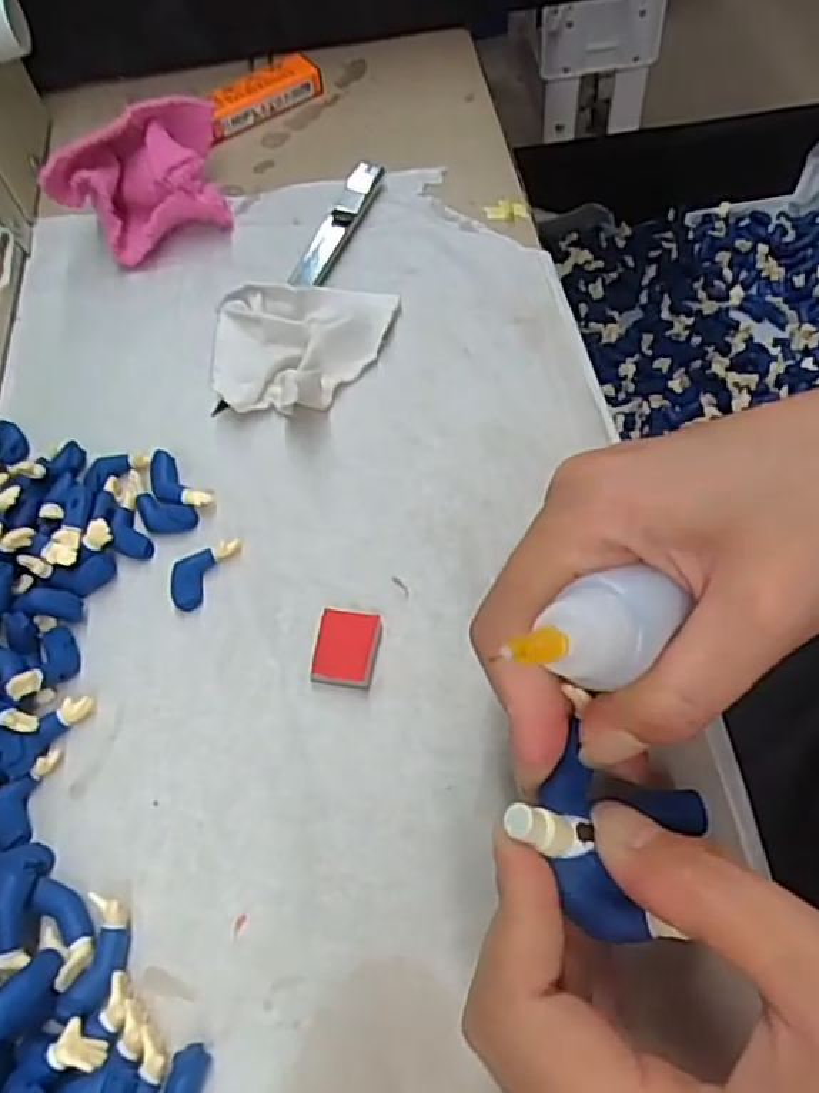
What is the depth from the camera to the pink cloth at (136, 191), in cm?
33.7
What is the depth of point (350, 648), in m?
0.24
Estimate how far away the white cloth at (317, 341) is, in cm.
30.0
